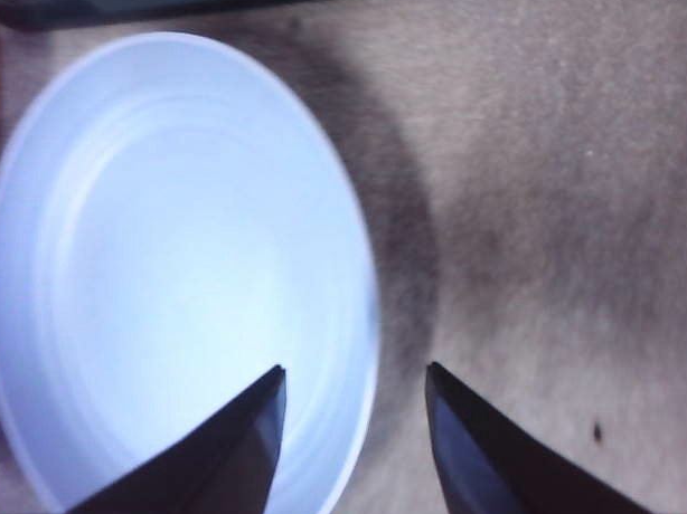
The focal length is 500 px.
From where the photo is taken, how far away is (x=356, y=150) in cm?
17.3

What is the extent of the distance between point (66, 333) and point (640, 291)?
0.770 feet

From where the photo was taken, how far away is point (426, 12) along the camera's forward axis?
0.160 meters

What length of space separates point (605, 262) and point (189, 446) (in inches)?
4.52

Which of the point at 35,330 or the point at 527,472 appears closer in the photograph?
the point at 527,472

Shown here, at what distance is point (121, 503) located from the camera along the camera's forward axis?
6.8 centimetres

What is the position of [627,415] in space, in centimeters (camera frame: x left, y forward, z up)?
(-7.7, 13.6, -4.3)

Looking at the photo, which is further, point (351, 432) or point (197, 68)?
point (197, 68)

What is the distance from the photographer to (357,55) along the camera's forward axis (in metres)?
0.172

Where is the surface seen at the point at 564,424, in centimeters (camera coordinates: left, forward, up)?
(-6.3, 14.4, -4.8)

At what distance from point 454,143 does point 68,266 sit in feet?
0.613

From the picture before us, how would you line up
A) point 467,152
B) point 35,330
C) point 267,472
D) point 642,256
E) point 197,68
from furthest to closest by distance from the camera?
point 35,330
point 197,68
point 467,152
point 642,256
point 267,472

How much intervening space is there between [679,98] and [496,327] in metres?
0.078

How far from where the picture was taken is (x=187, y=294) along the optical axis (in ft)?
0.693

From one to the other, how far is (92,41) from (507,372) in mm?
227

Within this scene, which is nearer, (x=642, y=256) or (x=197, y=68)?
(x=642, y=256)

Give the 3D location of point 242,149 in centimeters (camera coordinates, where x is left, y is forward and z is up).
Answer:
(3.9, 19.5, 4.1)

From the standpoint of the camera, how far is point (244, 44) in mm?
195

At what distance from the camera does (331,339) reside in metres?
0.179

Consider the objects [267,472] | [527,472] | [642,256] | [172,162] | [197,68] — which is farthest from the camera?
[172,162]

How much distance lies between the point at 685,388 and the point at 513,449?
77 mm

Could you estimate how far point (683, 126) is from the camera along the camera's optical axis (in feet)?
0.421

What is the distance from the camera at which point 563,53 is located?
5.56 inches
